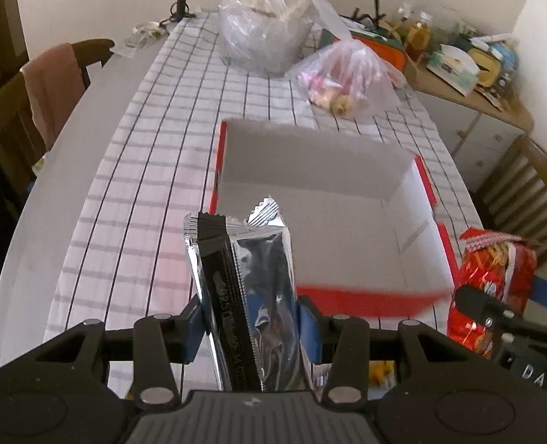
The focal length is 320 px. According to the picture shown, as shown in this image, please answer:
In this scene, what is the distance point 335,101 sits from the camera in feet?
1.928

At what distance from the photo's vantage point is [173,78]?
589mm

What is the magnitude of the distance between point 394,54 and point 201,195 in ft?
1.684

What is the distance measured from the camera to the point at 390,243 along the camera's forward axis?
0.447 meters

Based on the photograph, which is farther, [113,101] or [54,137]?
[54,137]

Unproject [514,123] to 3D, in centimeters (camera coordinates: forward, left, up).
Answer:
(84.7, -85.3, 34.4)

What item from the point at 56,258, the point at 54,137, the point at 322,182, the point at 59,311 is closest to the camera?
the point at 59,311

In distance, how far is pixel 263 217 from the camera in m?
0.148

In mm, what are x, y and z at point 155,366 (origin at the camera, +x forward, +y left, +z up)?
(68, 28, -35)

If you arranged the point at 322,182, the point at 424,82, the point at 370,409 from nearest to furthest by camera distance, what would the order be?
the point at 370,409, the point at 322,182, the point at 424,82

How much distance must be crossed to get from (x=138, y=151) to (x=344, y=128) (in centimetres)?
37.6

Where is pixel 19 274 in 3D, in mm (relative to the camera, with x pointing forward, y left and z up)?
(304, 317, -66)

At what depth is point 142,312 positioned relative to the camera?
12.70 inches

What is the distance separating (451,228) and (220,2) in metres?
0.645

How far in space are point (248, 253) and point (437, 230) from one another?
30.1 cm

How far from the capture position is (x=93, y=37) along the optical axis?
820 millimetres

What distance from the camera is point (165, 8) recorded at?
2.610 feet

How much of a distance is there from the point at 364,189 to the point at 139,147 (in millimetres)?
354

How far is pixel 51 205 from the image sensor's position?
37.0 cm

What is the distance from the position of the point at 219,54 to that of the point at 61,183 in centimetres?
47.4

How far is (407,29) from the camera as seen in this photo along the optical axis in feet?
2.554

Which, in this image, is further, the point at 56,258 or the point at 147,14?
the point at 147,14

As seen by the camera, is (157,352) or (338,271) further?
(338,271)
